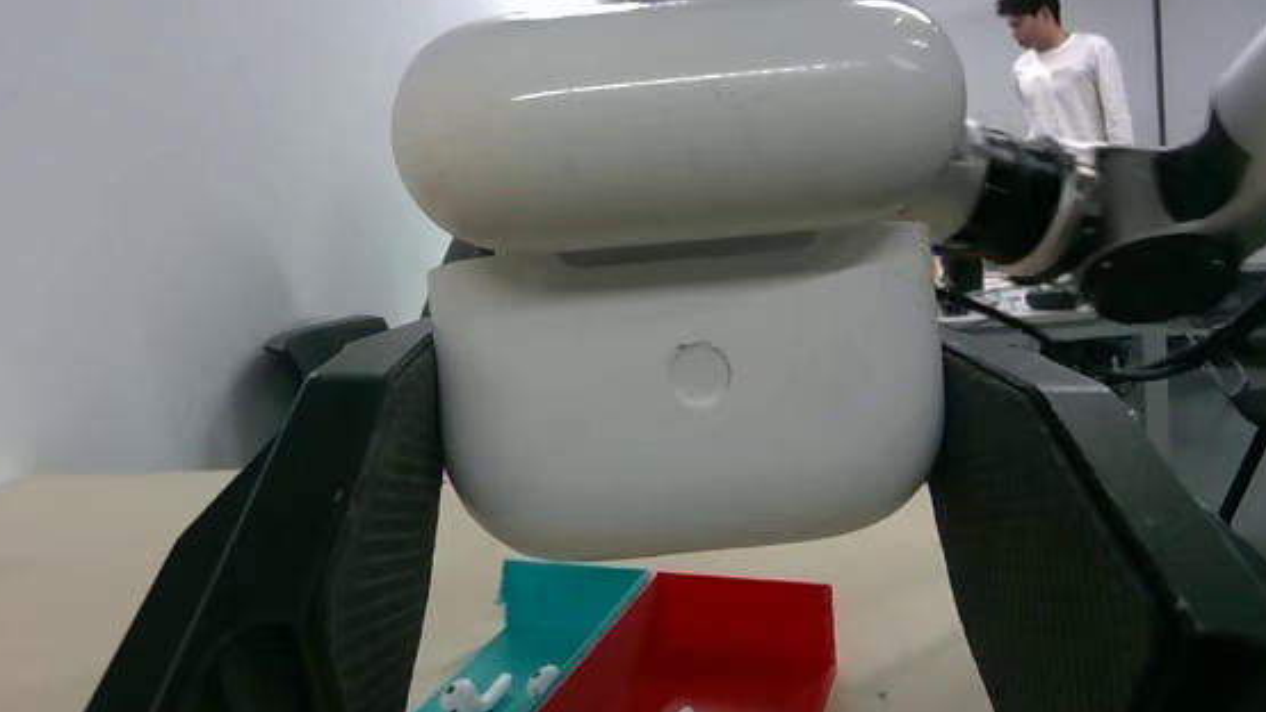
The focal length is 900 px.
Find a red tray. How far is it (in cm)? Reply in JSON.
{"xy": [724, 646], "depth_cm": 40.7}
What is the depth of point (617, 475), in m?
0.087
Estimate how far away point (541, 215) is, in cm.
8.0
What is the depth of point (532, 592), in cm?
45.4
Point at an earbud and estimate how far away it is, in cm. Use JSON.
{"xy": [461, 701], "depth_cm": 38.3}
